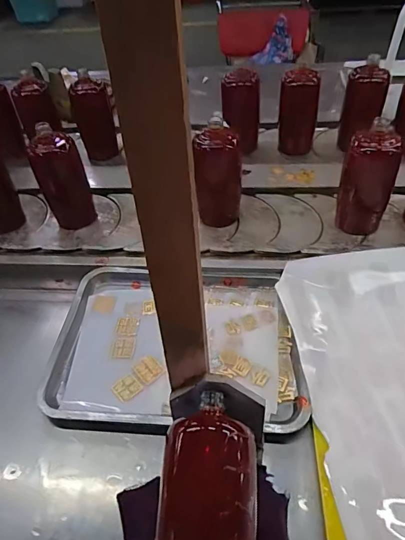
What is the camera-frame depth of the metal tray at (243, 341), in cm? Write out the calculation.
Opposite edges: (40, 387), (310, 403)
Real size across the line of sight ≈ 39.1 cm
Size in pixels = √((310 − 40)² + (403 − 387)²) = 270 px
Focal length ≈ 400 px
Distance = focal length × real size / size in pixels = 400 × 39.1 / 270 = 57.9 cm
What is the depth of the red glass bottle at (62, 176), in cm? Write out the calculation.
Opposite edges: (41, 122), (80, 229)
Real size across the line of sight ≈ 20.8 cm
Size in pixels = √((80 − 41)² + (229 − 122)²) = 114 px
Distance = focal length × real size / size in pixels = 400 × 20.8 / 114 = 73.0 cm
